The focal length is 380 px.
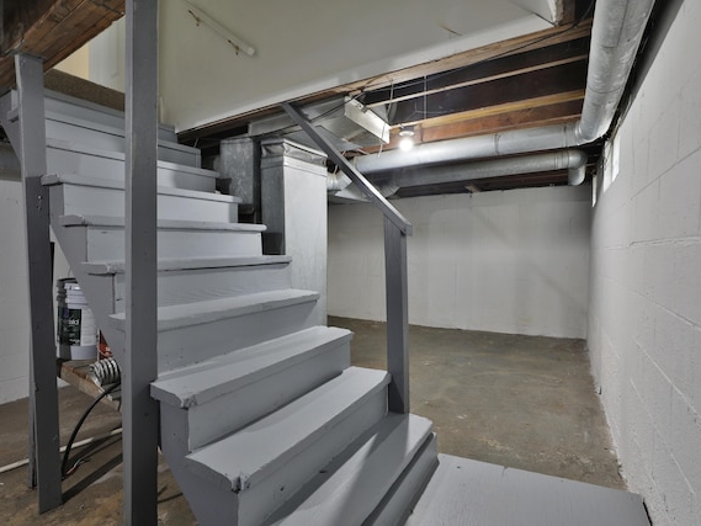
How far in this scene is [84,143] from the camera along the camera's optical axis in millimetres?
2131

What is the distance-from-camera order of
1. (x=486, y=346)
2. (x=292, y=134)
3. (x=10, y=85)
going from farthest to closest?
1. (x=486, y=346)
2. (x=292, y=134)
3. (x=10, y=85)

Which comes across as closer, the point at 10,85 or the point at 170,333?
the point at 170,333

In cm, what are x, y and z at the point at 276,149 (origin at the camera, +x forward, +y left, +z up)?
(262, 51, 78)

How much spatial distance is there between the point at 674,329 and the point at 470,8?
1441mm

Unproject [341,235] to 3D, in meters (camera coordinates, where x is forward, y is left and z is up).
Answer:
(6.40, 0.15, 0.45)

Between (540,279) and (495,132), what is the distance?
9.11 feet

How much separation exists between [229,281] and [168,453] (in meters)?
0.84

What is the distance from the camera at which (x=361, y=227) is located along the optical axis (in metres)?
6.23

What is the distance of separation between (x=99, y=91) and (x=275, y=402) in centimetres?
240

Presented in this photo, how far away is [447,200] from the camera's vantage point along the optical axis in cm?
553

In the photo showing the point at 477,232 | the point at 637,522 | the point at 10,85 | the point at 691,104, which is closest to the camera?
the point at 691,104

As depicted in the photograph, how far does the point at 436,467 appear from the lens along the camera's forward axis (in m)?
1.76

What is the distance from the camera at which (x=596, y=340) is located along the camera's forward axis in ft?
11.3

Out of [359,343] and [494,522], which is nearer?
[494,522]

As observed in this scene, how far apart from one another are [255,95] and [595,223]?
11.3 ft

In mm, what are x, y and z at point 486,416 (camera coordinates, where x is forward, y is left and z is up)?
(2706, -944, -1076)

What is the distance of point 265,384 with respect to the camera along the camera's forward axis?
1423 mm

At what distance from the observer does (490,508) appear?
57.7 inches

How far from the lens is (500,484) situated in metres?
1.62

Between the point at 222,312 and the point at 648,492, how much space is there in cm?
175

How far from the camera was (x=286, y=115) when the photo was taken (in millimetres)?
2387

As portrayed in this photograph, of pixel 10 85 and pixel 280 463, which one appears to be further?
pixel 10 85
